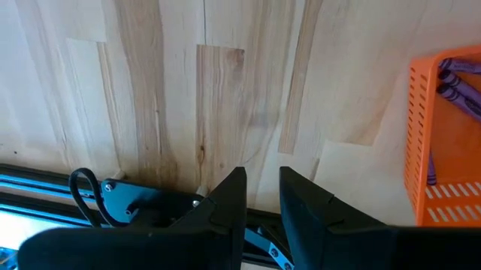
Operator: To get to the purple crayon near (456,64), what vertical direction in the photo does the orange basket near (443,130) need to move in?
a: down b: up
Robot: b
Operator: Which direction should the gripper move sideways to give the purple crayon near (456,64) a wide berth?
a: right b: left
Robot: b
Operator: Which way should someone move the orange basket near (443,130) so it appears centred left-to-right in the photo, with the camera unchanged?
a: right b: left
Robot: b
